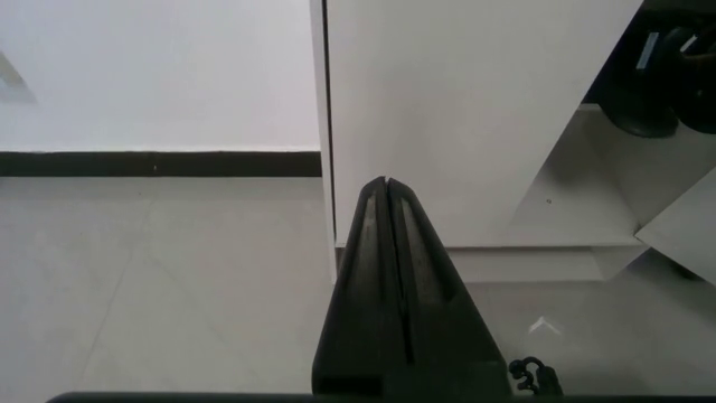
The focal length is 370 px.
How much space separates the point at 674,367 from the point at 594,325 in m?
0.115

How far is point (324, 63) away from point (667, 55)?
0.282 meters

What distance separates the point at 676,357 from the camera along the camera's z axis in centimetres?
54.2

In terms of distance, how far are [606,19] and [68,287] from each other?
0.758 meters

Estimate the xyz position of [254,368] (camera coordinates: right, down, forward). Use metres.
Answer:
(-0.142, 0.229, 0.510)

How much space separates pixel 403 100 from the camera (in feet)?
1.051

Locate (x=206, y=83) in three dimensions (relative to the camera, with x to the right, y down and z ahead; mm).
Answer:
(-231, -189, 561)

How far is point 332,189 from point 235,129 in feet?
1.000

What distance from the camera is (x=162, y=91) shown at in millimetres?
568

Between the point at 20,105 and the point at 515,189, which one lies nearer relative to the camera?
the point at 515,189

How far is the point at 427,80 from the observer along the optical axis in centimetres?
30.3

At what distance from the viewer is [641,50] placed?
0.984 ft

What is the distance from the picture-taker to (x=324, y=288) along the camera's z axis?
582mm

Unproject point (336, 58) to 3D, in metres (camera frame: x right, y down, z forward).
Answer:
(-0.015, -0.116, 0.286)

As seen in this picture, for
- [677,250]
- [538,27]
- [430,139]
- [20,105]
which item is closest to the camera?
[538,27]

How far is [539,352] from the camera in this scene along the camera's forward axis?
1.775 feet

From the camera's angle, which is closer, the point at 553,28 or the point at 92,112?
the point at 553,28

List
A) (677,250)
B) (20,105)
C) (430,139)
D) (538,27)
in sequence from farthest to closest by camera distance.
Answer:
(20,105), (677,250), (430,139), (538,27)

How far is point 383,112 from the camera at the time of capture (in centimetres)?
33.0

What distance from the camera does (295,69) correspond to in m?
0.549

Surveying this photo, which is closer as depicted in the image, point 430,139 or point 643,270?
point 430,139

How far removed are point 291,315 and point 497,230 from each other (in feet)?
1.064

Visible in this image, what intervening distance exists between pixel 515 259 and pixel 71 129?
78.5 centimetres
